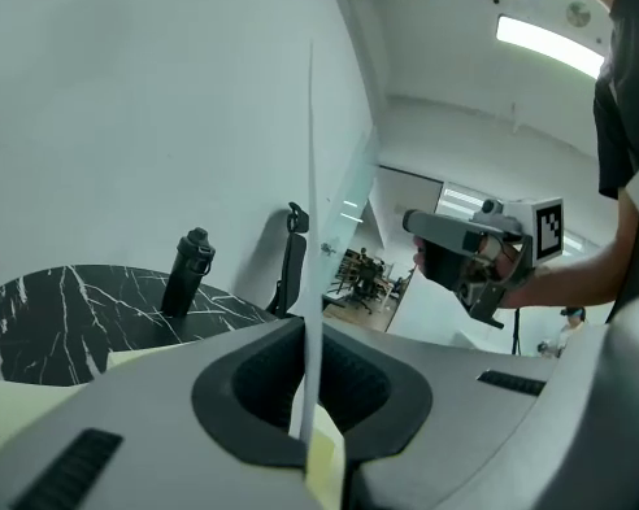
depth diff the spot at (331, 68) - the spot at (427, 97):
-109.9 centimeters
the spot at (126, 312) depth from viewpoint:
30.1 centimeters
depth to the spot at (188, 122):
51.2 centimeters
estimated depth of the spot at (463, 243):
17.9 centimeters
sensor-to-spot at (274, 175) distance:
102.4 centimeters
